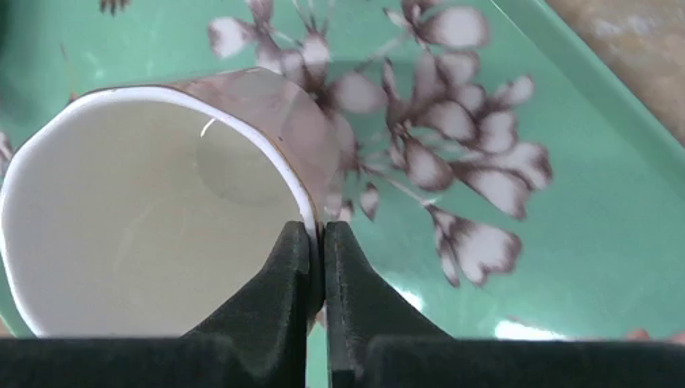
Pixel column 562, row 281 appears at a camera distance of 224 mm.
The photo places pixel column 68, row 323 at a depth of 152 mm.
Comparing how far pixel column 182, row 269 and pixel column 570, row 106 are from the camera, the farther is pixel column 570, row 106.
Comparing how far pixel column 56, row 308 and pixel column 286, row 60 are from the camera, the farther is pixel column 286, row 60.
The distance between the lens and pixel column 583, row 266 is 220 mm.
